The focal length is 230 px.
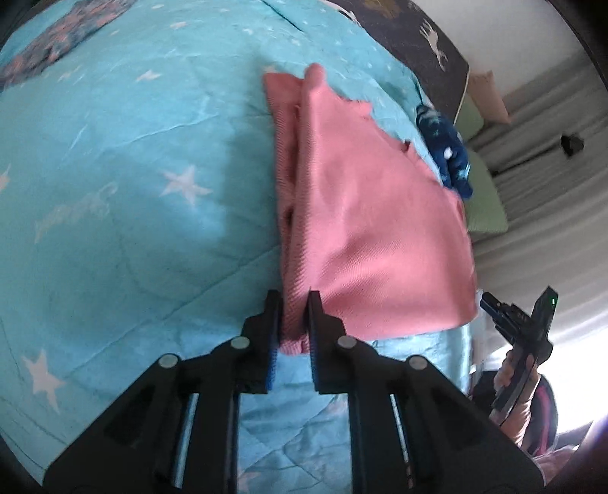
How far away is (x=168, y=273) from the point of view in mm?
101

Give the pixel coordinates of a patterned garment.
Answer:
[57, 41]

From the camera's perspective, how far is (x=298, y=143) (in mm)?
164

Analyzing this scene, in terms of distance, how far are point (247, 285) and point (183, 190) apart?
0.208 ft

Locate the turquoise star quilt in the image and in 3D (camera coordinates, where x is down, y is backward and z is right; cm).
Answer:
(133, 171), at (-3.9, -10.4, -8.9)

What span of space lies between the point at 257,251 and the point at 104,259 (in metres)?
0.084

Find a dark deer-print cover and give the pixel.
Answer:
(418,27)

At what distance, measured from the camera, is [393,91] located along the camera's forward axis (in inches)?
26.51

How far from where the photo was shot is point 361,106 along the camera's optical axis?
25.1 centimetres

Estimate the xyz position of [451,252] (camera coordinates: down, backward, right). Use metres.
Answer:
(0.015, -0.265, 0.212)

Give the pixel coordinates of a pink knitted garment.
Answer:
(364, 227)

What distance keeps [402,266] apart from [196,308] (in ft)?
0.537

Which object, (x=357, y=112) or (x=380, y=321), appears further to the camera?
(x=357, y=112)

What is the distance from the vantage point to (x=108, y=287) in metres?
0.082

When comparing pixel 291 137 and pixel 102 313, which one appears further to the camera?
pixel 291 137

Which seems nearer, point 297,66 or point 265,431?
point 265,431

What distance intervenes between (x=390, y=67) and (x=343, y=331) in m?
0.952

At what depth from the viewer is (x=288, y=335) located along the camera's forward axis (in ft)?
0.346

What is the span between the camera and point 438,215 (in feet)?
0.890

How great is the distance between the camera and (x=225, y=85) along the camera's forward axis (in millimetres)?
162

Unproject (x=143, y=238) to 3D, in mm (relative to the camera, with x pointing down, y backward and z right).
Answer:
(-1, -98, -74)
